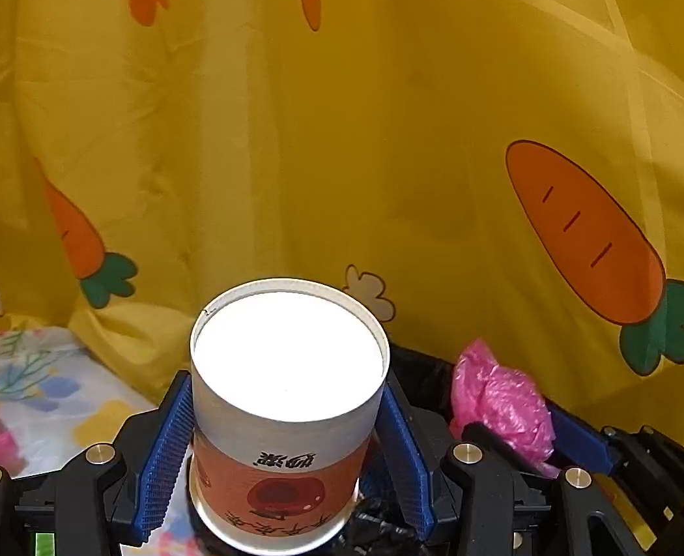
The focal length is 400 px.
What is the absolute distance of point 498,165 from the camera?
256 millimetres

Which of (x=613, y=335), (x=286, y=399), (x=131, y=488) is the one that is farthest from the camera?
(x=613, y=335)

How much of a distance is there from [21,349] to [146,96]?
0.284 m

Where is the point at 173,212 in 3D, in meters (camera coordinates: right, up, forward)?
(-0.138, 0.055, 0.304)

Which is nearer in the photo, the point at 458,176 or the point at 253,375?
the point at 253,375

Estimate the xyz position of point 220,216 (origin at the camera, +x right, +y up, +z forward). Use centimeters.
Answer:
(-11.1, 5.7, 35.0)

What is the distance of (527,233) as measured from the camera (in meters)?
0.254

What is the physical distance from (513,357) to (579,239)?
15.4cm

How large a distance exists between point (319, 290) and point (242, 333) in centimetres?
2.7

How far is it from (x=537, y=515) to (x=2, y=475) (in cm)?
11.3

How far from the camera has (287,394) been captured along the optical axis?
0.286 ft

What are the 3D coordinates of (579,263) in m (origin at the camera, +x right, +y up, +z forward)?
(0.145, 0.009, 0.210)

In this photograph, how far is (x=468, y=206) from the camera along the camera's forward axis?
0.309 m

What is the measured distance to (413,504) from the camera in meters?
0.073

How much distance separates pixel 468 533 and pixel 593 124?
186 mm

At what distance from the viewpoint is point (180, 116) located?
0.290 m

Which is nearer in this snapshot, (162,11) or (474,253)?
(162,11)

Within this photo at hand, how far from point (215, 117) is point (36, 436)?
312 millimetres

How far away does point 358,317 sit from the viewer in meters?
0.112

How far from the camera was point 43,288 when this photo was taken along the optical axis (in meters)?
0.330

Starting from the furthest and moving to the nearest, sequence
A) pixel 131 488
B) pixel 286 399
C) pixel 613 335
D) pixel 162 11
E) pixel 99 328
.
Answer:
pixel 99 328 → pixel 162 11 → pixel 613 335 → pixel 286 399 → pixel 131 488

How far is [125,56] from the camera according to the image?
21.9 cm
